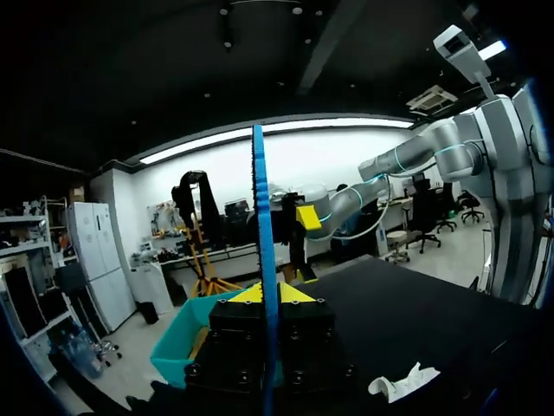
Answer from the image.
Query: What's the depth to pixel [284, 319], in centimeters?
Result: 7.0 cm
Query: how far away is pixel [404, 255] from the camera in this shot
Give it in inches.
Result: 83.6 in
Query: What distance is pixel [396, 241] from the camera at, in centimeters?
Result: 212.2 cm
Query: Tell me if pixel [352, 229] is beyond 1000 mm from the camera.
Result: Yes
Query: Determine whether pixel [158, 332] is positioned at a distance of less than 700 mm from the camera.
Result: No
